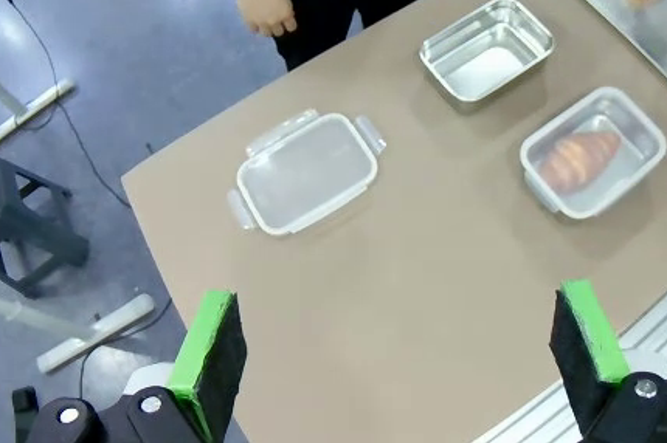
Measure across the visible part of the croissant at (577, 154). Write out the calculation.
Physical size ≈ 7.1 cm
Edges: (563, 140), (598, 175)
Apparent size = √((598 - 563)² + (175 - 140)²) = 49 px
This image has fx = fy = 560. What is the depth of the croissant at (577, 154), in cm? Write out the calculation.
Depth = focal length × physical size / apparent size = 560 × 7.1 / 49 = 81.1 cm
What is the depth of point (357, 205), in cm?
76.9
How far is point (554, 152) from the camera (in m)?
0.777
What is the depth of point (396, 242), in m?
0.741
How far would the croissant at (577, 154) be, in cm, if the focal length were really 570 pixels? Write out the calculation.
Depth = focal length × physical size / apparent size = 570 × 7.1 / 49 = 82.6 cm
